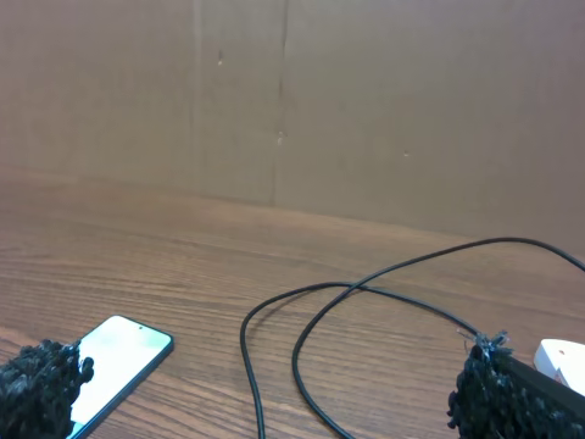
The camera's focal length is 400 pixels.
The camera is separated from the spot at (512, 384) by 8 centimetres.
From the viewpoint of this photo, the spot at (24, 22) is 65 centimetres away.
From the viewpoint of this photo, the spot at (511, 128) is 54 centimetres away.
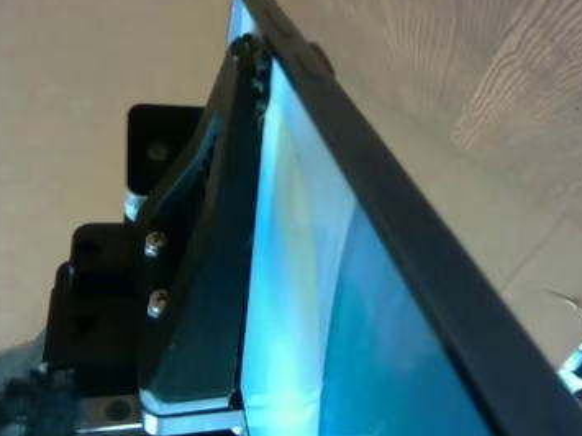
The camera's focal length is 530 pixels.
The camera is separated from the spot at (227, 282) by 11 centimetres.
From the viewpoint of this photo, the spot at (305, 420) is 9 centimetres away.
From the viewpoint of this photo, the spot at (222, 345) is 11 centimetres away.
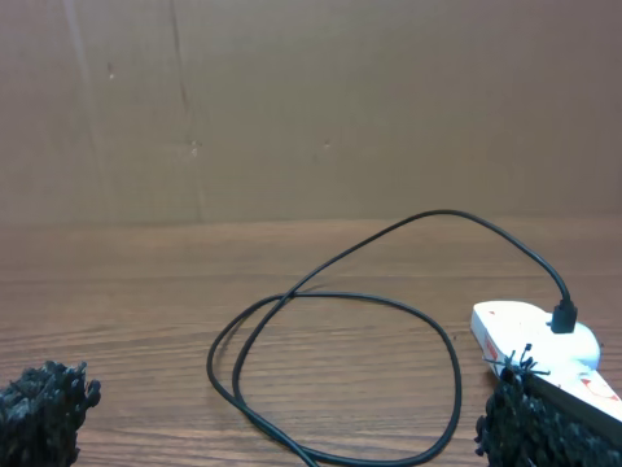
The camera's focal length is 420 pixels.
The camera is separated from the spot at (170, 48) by 55 centimetres.
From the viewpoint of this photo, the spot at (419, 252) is 53 centimetres away.
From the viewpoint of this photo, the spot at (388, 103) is 57 centimetres away.
